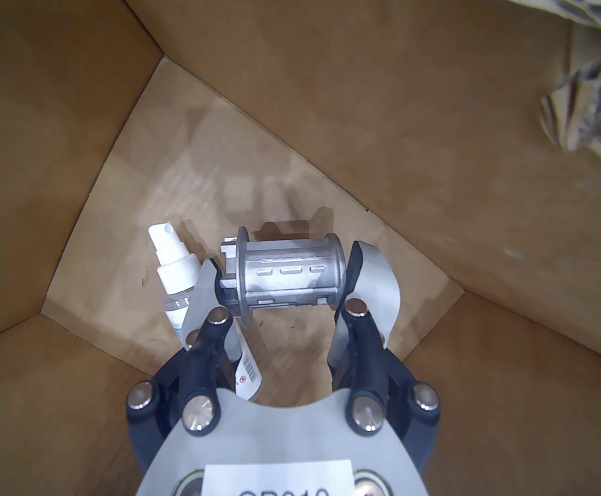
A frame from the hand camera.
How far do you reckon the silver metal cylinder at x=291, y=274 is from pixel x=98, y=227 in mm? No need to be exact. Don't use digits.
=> One hundred fifty-seven millimetres.
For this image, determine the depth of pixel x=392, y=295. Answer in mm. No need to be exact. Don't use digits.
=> Ninety-one millimetres.
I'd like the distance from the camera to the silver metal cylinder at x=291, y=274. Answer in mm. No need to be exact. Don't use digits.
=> One hundred thirteen millimetres.
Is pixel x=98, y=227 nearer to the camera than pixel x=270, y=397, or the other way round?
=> Pixel x=98, y=227.
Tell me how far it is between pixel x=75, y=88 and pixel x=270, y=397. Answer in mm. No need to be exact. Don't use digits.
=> Two hundred fifty-eight millimetres.
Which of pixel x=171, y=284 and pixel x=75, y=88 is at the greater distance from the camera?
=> Pixel x=171, y=284.
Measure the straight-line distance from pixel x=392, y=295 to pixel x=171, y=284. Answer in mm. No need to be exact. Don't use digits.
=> One hundred twenty-nine millimetres.
